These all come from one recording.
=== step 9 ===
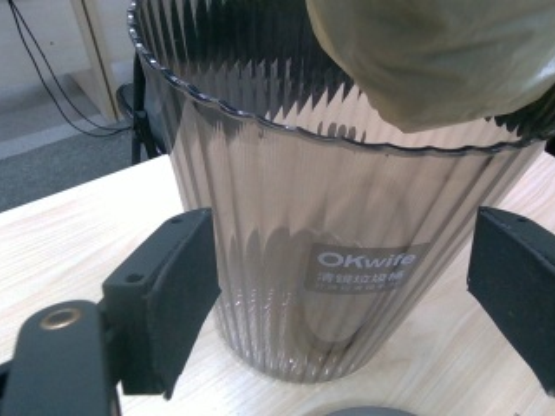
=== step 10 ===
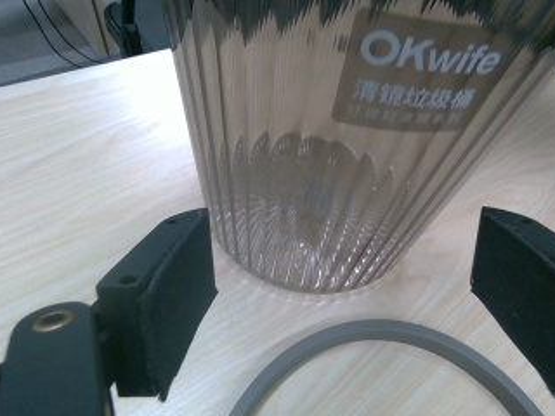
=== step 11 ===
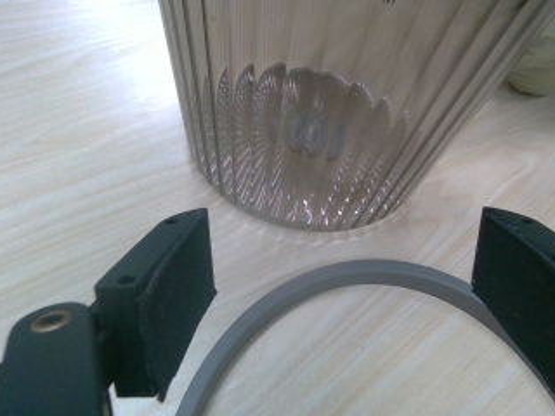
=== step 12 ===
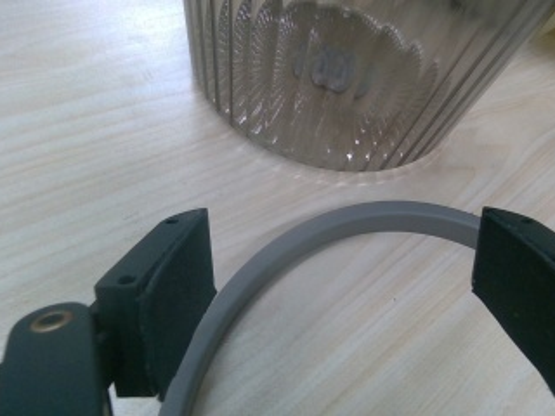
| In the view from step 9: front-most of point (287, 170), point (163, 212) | point (287, 170) |
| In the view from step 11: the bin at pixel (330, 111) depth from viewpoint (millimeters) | 145 |
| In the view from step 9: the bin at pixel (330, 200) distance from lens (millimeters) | 128 |
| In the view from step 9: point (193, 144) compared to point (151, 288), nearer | point (151, 288) |
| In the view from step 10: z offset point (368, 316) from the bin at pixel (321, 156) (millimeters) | 111 |
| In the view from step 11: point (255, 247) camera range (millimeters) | 222 |
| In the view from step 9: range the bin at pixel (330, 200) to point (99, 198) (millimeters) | 368 |
